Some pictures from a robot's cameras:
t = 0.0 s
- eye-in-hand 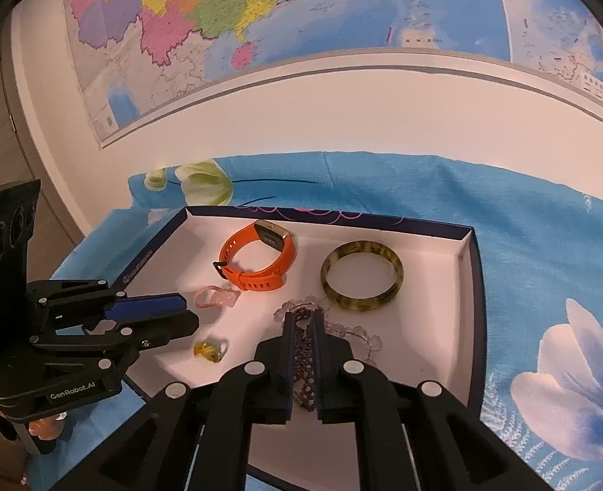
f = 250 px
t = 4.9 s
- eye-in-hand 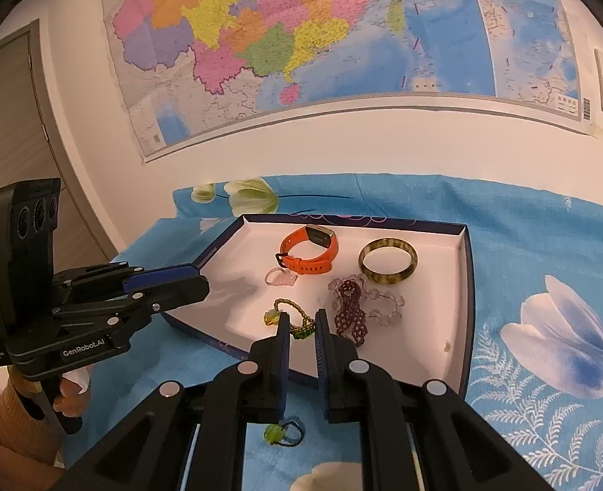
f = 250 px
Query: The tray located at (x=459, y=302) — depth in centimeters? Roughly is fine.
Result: Approx. 19 centimetres
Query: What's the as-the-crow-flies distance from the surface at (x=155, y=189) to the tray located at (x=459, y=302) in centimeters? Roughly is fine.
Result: Approx. 77 centimetres
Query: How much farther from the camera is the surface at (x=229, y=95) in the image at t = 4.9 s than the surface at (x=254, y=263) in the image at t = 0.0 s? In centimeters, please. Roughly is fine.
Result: 14 centimetres
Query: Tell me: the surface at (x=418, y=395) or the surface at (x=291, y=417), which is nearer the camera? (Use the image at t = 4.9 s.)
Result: The surface at (x=418, y=395)
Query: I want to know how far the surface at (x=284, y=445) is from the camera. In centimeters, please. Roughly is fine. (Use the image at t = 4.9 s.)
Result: Approx. 13 centimetres
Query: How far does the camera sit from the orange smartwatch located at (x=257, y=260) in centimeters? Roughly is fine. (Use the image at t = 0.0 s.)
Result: Approx. 22 centimetres
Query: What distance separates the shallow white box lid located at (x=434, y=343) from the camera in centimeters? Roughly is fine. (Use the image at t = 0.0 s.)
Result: Approx. 13 centimetres
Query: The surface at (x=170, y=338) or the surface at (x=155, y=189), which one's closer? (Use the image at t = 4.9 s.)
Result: The surface at (x=170, y=338)
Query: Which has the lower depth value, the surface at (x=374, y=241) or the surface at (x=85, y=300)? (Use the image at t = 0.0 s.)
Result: The surface at (x=85, y=300)
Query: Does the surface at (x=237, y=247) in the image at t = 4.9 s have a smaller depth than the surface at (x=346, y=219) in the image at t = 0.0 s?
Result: Nope
